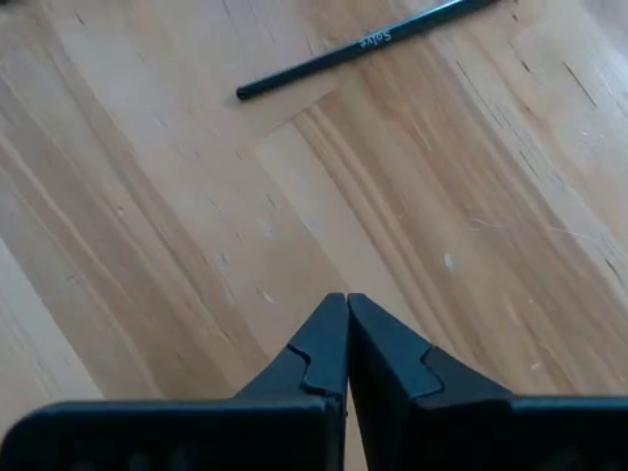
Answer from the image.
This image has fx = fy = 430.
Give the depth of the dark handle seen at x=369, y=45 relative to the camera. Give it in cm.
15.3 cm

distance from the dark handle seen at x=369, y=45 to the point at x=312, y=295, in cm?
9.2 cm

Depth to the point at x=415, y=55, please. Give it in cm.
15.6 cm

